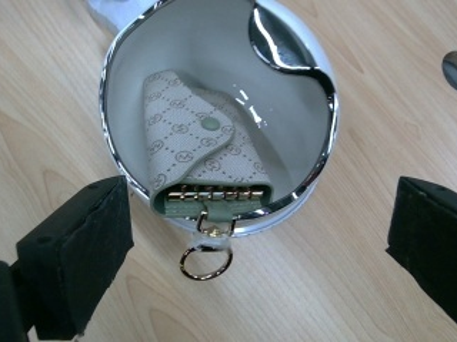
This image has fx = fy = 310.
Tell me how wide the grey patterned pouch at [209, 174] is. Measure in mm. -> The grey patterned pouch at [209, 174]: about 58 millimeters.
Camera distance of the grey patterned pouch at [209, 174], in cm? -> Roughly 15.0 centimeters from the viewpoint.
